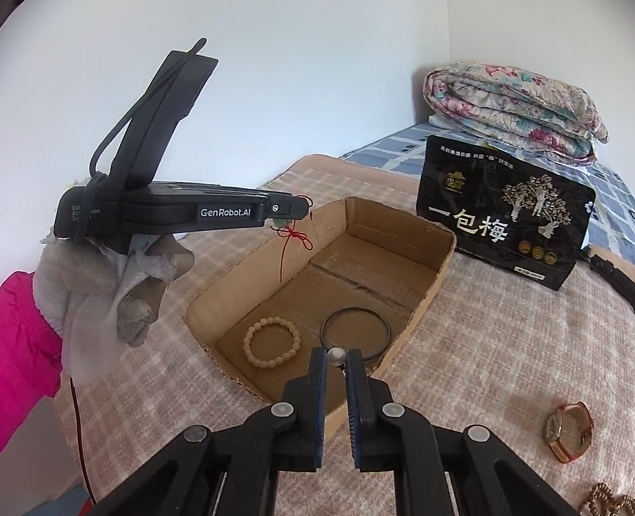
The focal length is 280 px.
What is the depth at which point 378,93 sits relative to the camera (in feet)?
2.571

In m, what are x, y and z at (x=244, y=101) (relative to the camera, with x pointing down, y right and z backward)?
(-0.307, -0.144, -0.472)

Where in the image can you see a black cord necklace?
(356,332)

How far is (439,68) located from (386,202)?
2.538ft

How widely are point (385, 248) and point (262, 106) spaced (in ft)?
1.279

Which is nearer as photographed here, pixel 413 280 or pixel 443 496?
pixel 443 496

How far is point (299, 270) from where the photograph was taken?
1.173 feet

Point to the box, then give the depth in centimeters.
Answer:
[438,280], 24.7 centimeters

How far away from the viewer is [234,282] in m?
0.287

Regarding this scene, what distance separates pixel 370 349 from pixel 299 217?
143 mm

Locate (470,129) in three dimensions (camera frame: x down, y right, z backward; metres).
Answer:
(-0.513, 0.579, -0.888)

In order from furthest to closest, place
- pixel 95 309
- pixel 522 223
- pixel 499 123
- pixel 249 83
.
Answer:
pixel 499 123
pixel 249 83
pixel 522 223
pixel 95 309

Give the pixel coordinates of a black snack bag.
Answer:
(506, 220)

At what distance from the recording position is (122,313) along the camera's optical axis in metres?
0.147

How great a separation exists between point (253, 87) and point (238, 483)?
588 millimetres

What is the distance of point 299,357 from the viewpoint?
0.259m

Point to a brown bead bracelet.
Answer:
(611, 514)

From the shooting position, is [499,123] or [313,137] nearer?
[313,137]

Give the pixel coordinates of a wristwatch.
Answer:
(568, 430)

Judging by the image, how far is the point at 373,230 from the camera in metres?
0.376

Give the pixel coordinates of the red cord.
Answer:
(294, 233)

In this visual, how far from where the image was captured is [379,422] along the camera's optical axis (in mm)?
68

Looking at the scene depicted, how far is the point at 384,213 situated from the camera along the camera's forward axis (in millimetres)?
351
